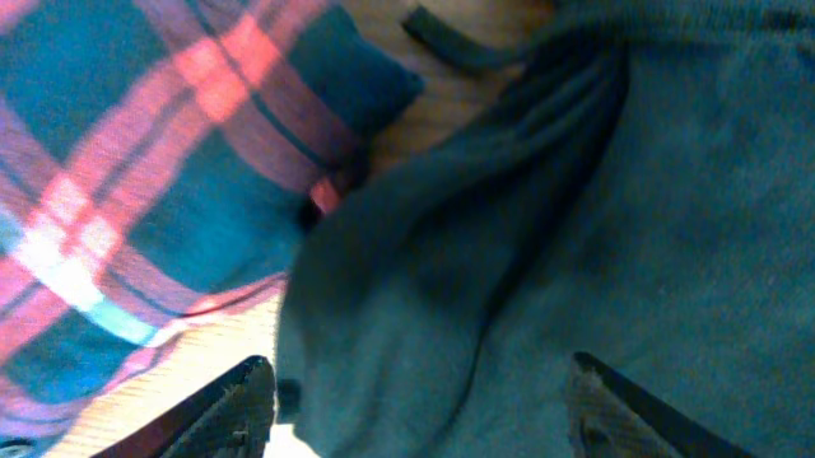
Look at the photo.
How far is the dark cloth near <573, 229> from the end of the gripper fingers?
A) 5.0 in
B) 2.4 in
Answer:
B
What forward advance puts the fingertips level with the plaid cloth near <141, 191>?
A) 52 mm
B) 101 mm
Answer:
A
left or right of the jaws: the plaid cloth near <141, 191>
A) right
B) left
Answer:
B
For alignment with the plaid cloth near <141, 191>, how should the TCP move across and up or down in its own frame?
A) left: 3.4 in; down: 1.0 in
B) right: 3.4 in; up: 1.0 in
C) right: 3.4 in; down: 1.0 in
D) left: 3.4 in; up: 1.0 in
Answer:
D
